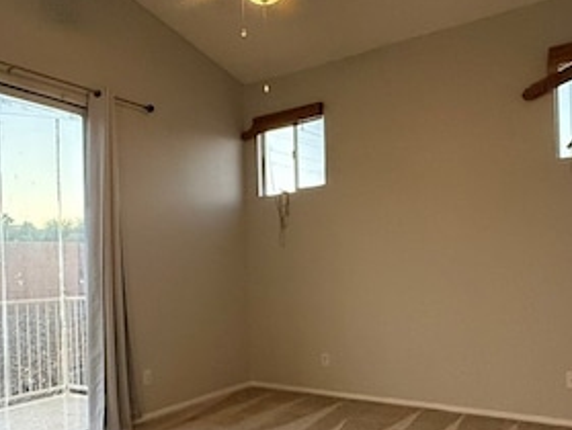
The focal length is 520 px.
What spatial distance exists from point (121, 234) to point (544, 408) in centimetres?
342

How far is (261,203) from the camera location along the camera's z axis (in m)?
5.23

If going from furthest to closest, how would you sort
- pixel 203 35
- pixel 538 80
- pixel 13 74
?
pixel 203 35 > pixel 538 80 > pixel 13 74

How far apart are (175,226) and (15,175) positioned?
1.32 meters

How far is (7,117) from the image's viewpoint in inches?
141

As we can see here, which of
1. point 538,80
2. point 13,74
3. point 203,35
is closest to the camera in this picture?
point 13,74

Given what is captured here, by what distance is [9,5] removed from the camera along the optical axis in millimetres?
3365

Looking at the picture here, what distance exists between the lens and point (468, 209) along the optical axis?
4.20m

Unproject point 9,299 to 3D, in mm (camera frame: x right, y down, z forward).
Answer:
(-2039, 636, 3654)

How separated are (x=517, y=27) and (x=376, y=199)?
5.39 ft

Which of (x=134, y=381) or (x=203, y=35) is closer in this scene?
(x=134, y=381)

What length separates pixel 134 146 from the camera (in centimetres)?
415

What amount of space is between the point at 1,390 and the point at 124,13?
3.05m

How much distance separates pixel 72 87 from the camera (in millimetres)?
3679

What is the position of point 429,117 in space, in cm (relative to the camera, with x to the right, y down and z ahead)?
(116, -77, 442)

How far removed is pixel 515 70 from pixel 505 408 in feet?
8.40

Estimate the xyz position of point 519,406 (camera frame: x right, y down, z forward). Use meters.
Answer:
(1.76, 1.47, 3.89)

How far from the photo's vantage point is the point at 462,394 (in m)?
4.10

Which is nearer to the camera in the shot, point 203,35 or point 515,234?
point 515,234

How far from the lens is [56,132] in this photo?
3.90 m

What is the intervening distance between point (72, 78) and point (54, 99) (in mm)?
207

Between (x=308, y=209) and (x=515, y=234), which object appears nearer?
(x=515, y=234)

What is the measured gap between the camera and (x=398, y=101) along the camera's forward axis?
4555 mm
